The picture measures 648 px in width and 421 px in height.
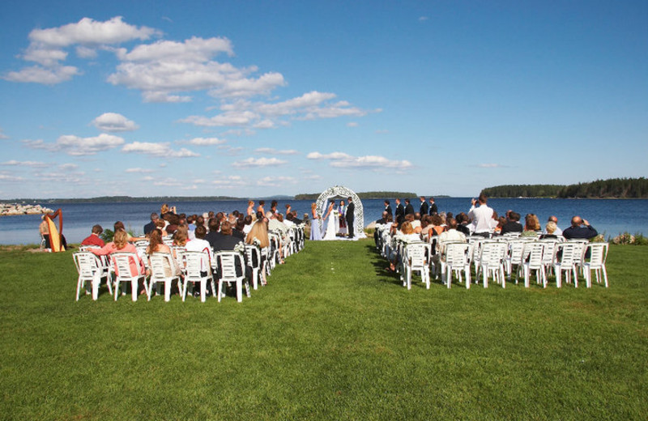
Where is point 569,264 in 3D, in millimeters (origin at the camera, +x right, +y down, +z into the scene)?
(4465, 982, 8102)

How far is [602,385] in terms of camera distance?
3953mm

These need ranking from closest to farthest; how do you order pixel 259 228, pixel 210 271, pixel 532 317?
1. pixel 532 317
2. pixel 210 271
3. pixel 259 228

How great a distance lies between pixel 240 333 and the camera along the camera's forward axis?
552cm

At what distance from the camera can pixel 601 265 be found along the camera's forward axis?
8.14 meters

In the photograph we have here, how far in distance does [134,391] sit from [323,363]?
178cm

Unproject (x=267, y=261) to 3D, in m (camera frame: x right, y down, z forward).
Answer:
(-1.24, 1.13, 9.79)

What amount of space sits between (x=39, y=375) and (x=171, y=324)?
1783mm

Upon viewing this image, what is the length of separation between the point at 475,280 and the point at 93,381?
7107 mm

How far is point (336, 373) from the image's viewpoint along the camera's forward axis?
430 cm

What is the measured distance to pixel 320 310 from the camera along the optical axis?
656 cm

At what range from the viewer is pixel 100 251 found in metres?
7.72

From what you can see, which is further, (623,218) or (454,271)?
(623,218)

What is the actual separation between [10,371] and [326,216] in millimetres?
16738

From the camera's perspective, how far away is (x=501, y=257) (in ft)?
26.9

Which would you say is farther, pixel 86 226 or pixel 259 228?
pixel 86 226

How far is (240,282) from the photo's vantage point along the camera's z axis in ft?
23.9

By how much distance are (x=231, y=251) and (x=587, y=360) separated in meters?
5.12

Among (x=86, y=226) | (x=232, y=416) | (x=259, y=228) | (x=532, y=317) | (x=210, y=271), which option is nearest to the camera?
(x=232, y=416)

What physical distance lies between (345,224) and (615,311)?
1644cm

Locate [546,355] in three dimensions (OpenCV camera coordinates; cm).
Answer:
(233, 153, 467)

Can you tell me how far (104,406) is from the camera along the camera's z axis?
3.72m
